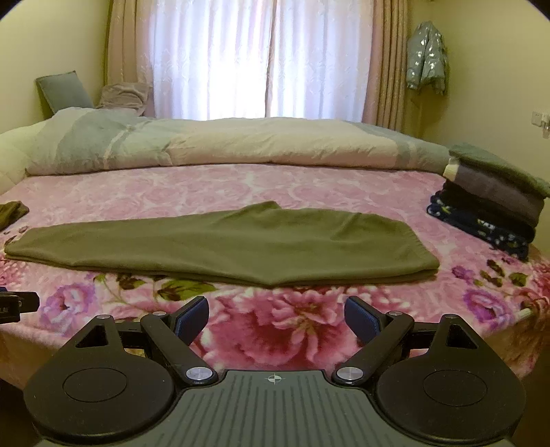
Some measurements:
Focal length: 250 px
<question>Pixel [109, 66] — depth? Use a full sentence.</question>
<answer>Seen from the camera, pixel [109, 66] lies at a depth of 1.40 m.</answer>
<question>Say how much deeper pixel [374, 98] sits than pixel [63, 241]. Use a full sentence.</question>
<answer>Pixel [374, 98] is more remote from the camera than pixel [63, 241] by 1.31 m.</answer>
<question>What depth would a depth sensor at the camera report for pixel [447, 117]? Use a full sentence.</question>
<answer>The distance between the lens and pixel [447, 117] is 1.56 m.</answer>
